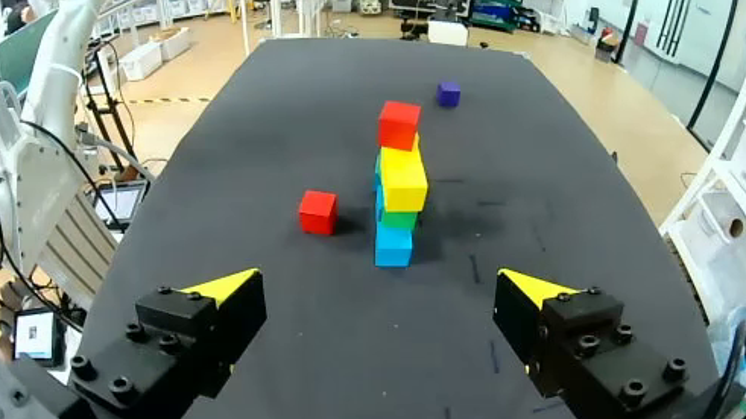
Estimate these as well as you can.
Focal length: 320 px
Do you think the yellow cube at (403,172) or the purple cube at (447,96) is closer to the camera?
yellow cube
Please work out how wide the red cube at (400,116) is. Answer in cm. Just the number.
3.2
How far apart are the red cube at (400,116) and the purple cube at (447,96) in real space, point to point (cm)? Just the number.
27.0
